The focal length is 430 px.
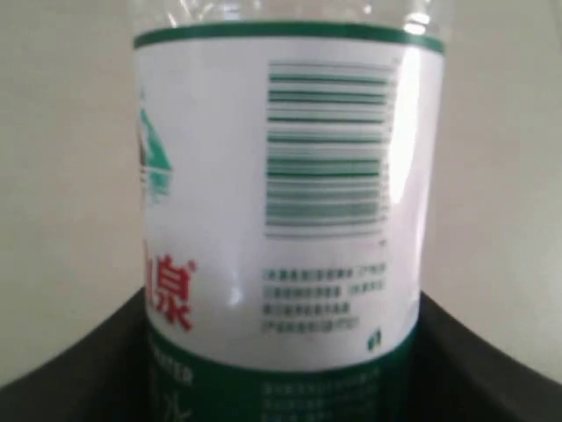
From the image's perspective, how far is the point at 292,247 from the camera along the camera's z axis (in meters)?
0.062

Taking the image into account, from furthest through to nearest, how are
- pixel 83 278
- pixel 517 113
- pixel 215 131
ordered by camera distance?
pixel 517 113
pixel 83 278
pixel 215 131

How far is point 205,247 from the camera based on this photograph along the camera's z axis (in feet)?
0.210

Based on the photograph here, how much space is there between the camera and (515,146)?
1.432 feet

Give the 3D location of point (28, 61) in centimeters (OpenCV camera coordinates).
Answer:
(-17.5, -9.1, 30.5)

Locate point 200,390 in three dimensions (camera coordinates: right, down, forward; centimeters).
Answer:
(-1.2, 3.1, 6.9)

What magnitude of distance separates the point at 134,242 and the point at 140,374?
0.748 feet

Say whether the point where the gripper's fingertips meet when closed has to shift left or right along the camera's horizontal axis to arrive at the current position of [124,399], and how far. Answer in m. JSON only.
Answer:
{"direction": "left", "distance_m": 0.029}

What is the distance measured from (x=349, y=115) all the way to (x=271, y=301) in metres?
0.029

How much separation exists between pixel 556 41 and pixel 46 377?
1.892 ft

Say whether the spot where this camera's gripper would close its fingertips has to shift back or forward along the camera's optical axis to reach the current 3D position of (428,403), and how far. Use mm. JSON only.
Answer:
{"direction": "back", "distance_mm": 31}

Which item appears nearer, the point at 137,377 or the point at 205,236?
the point at 205,236

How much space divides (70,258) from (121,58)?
0.150 m

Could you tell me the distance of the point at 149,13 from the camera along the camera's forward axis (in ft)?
1.115

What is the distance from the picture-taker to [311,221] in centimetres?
6.2

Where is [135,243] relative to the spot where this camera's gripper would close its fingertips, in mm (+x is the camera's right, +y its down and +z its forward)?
(-101, 4, 187)

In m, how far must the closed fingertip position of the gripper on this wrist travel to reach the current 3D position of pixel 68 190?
0.233

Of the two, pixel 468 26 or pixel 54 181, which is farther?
pixel 468 26

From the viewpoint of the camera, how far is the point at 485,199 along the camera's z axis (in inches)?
16.19

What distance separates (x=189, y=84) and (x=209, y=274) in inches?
1.09

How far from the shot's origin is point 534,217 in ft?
1.394

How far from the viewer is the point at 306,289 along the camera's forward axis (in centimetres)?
6.3

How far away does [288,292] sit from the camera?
0.206ft

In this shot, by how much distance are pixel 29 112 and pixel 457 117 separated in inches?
14.33

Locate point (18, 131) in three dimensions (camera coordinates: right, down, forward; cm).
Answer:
(-17.7, -4.1, 29.6)

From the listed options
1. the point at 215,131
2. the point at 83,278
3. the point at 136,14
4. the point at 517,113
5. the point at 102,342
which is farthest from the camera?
the point at 517,113

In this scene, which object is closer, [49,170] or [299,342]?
[299,342]
